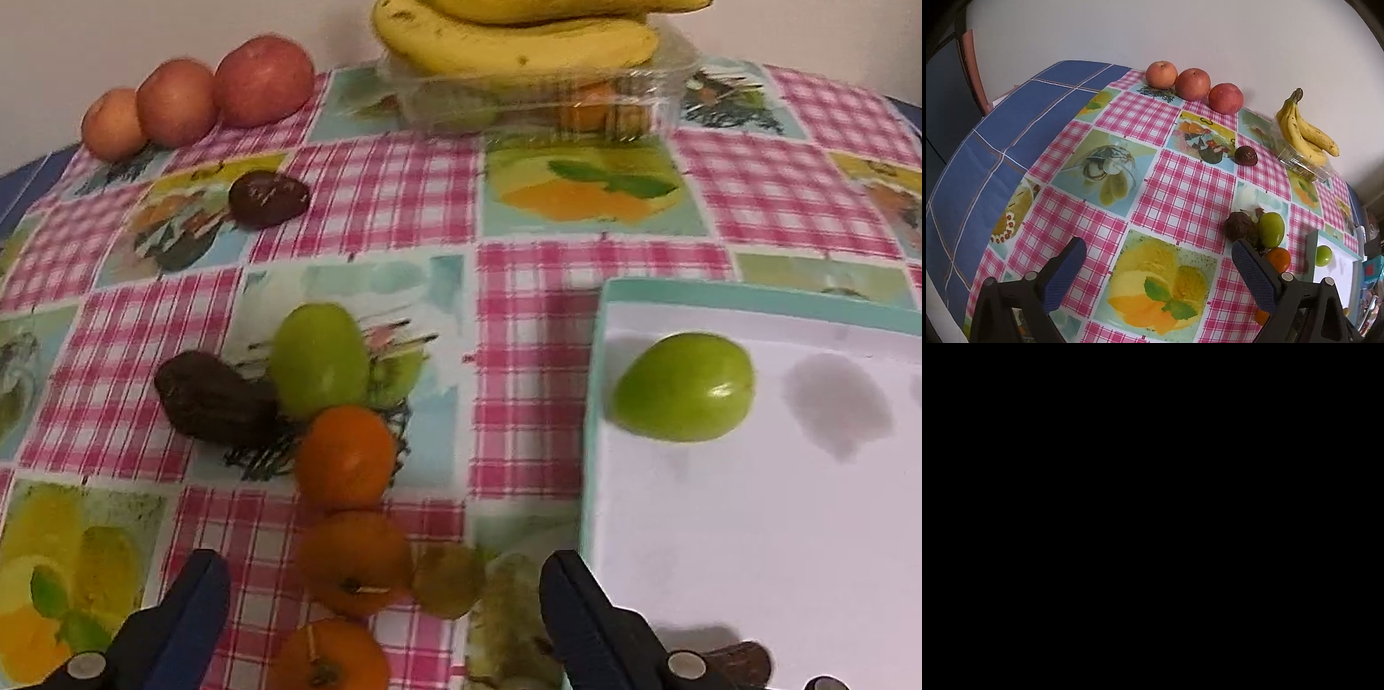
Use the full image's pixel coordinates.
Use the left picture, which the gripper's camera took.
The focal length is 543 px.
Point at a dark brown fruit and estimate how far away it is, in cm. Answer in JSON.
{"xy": [215, 396], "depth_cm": 21.1}
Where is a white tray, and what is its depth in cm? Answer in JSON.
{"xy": [595, 429], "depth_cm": 16.5}
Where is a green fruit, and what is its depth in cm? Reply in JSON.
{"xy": [317, 356], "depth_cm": 19.7}
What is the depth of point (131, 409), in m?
0.252
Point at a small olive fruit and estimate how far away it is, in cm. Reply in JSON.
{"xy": [448, 580], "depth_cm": 15.8}
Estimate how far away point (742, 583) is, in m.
0.147
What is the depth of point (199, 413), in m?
0.211
